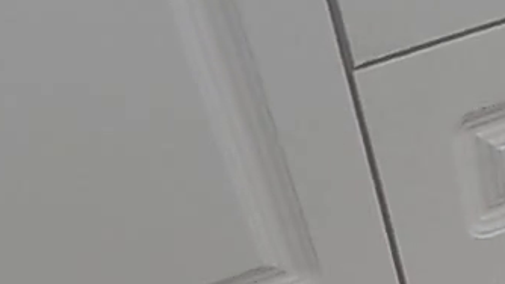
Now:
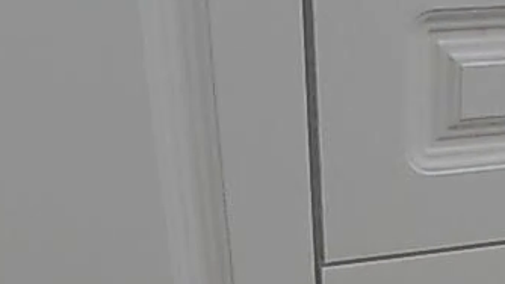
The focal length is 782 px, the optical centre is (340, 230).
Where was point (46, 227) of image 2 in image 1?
[68, 90]
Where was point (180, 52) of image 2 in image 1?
out of view
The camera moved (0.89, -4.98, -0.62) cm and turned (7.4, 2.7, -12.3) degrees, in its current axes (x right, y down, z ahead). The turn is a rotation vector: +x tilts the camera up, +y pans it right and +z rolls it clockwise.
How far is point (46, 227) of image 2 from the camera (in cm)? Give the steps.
Match in image 1: (68, 90)
Lens distortion: too large to triangulate
Estimated depth ≈ 38.5 cm
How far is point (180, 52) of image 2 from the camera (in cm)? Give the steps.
Match in image 1: out of view, so can't triangulate
Estimated depth ≈ 36.1 cm
